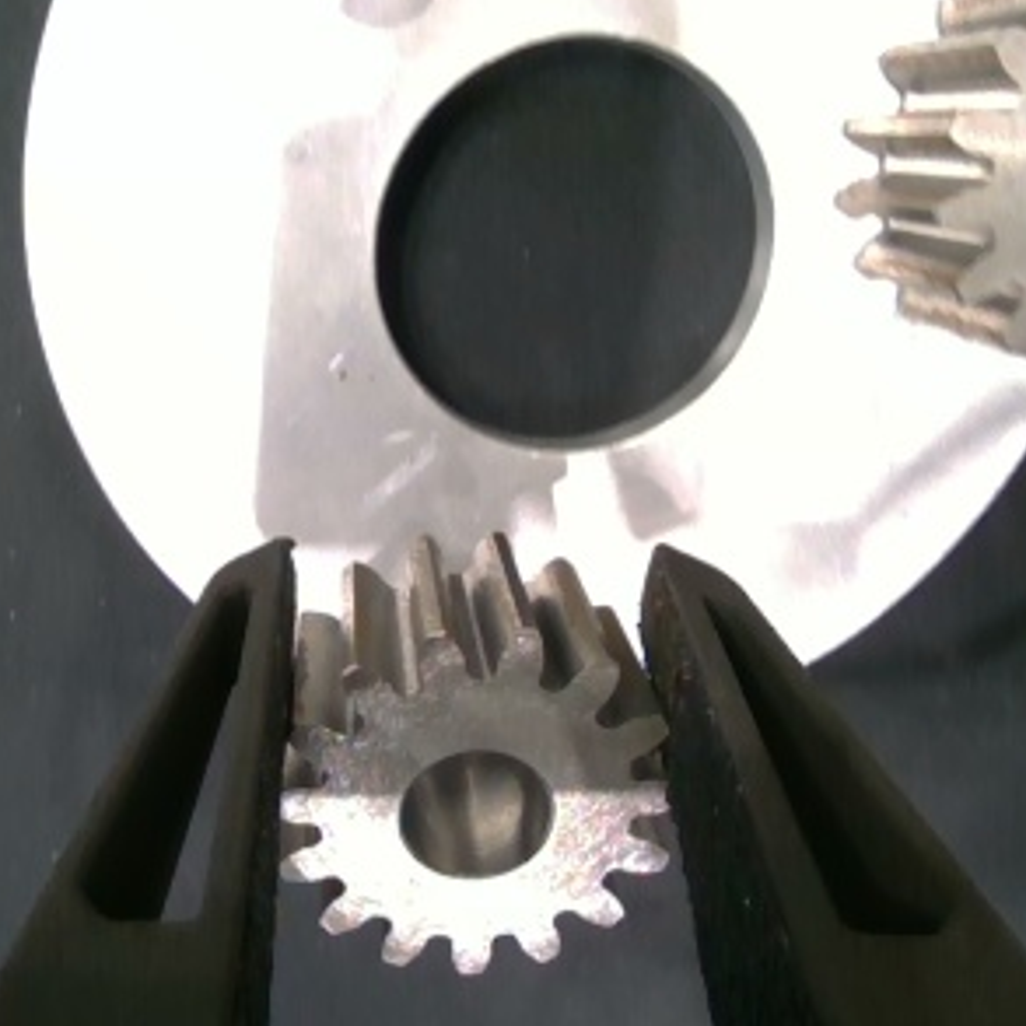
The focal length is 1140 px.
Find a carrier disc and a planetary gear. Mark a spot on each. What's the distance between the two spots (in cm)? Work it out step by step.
Carrier disc: pixel (197, 341), depth ≈ 14.5 cm
Planetary gear: pixel (474, 775), depth ≈ 11.5 cm
Gap across the image ≈ 6.1 cm
Depth gap = 14.5 − 11.5 = 3.0 cm
Total distance = √(gap across the image² + depth gap²) = √(6.1² + 3.0²) = 6.8 cm
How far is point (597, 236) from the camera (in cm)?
14.7
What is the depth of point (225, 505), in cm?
15.5
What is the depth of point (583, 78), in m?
0.139
